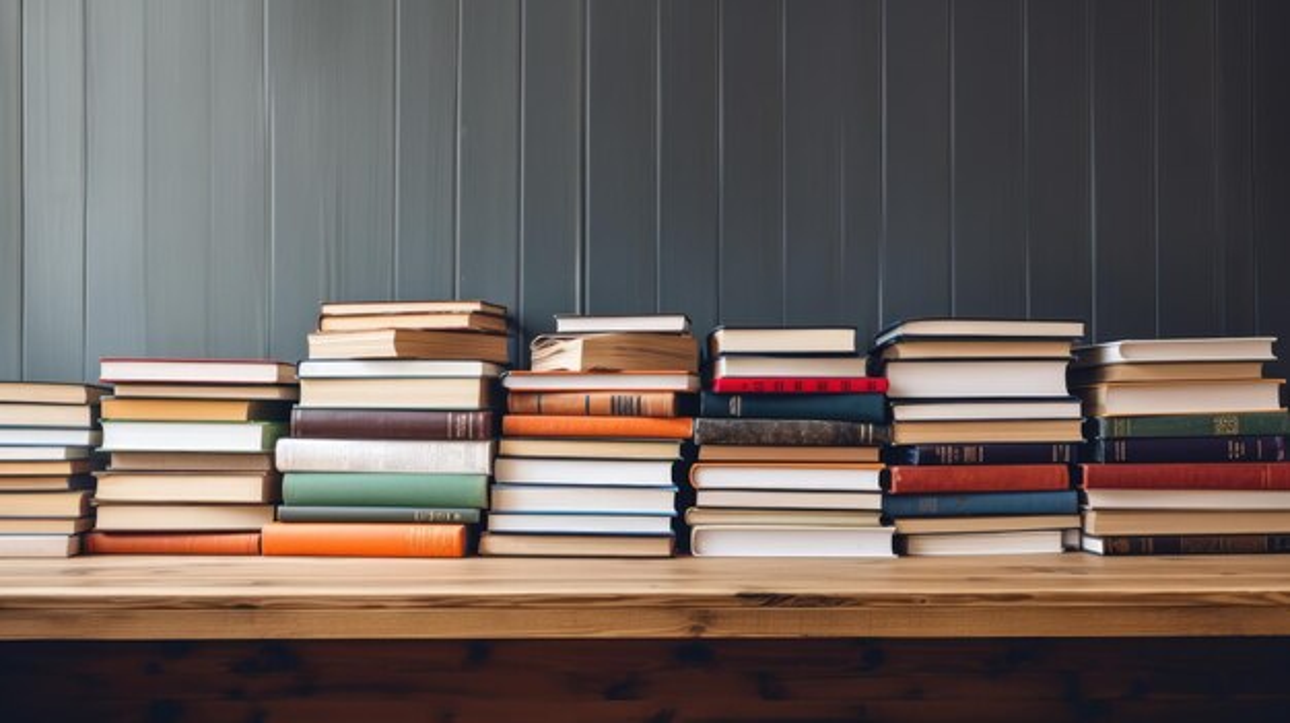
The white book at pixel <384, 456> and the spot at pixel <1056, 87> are 97 centimeters apart.
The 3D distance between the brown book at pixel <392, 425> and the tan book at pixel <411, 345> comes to 9 centimeters.
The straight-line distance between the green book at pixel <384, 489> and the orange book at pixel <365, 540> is 6 centimeters.
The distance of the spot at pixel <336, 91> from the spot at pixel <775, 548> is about 81 centimeters.
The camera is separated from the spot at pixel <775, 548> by 111 centimeters.
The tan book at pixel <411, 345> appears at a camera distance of 112 centimeters.
